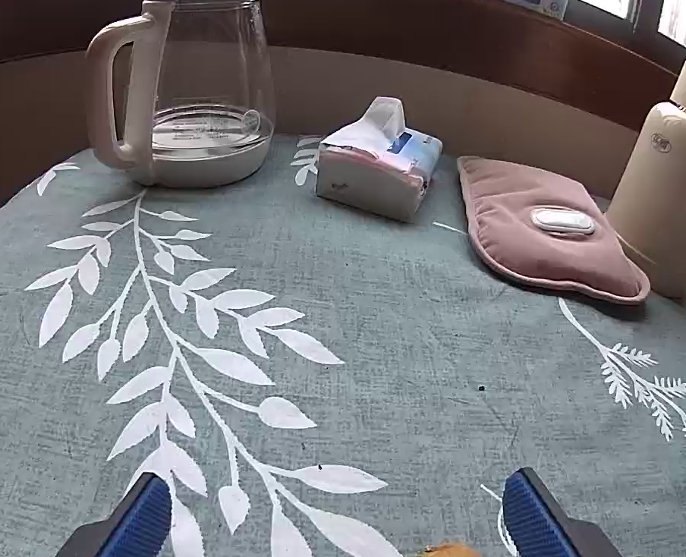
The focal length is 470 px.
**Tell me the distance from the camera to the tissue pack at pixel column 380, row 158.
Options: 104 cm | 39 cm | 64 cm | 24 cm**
39 cm

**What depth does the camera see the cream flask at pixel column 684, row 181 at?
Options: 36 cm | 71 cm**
36 cm

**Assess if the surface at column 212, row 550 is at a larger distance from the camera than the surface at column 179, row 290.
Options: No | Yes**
No

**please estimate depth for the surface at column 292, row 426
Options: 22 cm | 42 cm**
22 cm

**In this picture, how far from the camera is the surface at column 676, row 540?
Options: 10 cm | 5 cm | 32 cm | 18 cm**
18 cm

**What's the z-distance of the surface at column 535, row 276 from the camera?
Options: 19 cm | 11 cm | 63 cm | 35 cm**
35 cm

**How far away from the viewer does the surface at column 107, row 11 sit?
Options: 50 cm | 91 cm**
50 cm

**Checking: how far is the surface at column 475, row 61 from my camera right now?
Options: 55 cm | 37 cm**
55 cm

